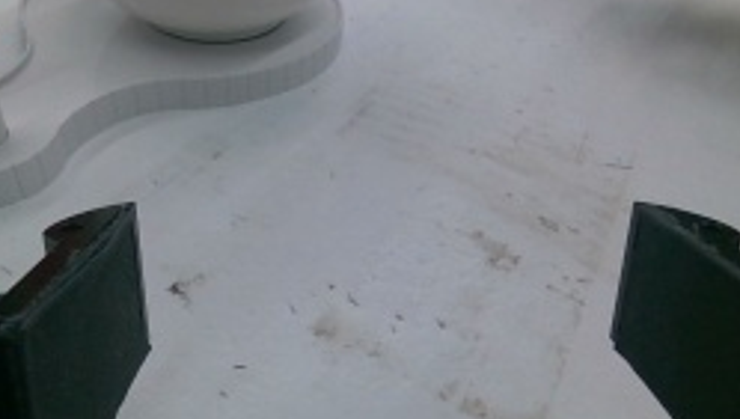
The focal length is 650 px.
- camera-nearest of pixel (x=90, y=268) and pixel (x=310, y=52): Pixel (x=90, y=268)
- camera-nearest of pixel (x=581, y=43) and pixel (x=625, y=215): Pixel (x=625, y=215)
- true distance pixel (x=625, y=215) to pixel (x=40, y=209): 231 mm
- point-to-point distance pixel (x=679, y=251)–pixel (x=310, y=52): 249 mm
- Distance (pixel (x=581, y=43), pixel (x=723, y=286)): 344 mm
